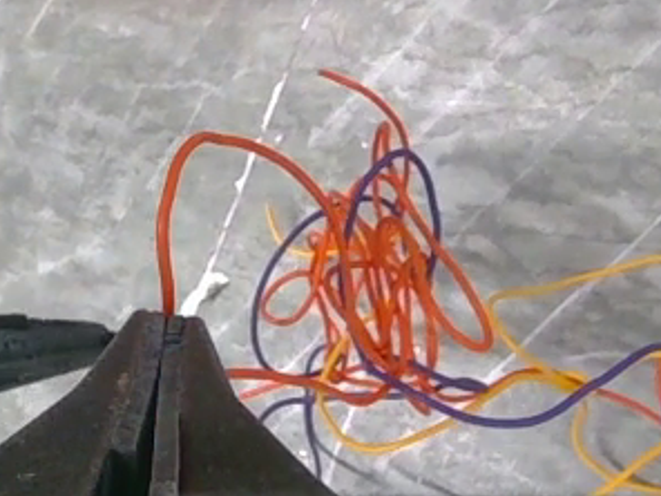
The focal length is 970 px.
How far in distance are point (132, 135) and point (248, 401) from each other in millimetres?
124

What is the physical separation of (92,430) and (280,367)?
282mm

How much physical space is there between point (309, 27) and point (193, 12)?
5.7 centimetres

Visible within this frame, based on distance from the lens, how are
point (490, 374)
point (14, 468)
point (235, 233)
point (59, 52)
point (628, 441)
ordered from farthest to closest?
point (59, 52)
point (235, 233)
point (490, 374)
point (628, 441)
point (14, 468)

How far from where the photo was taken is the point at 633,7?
31.3cm

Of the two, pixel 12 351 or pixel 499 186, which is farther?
pixel 499 186

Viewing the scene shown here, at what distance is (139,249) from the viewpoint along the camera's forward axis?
40.7 centimetres

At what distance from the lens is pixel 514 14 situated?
0.331m

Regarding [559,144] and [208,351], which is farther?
[559,144]

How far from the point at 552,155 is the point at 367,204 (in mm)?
67

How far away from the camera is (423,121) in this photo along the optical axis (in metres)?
0.346

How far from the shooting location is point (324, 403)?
363 mm

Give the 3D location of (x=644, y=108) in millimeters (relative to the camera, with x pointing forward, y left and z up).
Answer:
(311, -95, 43)

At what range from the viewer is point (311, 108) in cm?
36.7

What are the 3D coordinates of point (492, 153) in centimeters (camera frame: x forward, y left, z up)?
(33.4, -5.3, 3.2)

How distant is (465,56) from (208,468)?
0.899 ft

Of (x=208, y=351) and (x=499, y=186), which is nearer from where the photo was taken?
(x=208, y=351)

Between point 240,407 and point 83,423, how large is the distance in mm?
16

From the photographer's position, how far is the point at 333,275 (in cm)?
35.6

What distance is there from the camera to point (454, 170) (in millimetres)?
340

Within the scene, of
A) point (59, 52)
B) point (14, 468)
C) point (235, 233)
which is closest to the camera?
point (14, 468)

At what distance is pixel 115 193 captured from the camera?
16.32 inches

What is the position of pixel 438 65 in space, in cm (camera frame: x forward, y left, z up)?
(34.4, -3.7, 6.4)
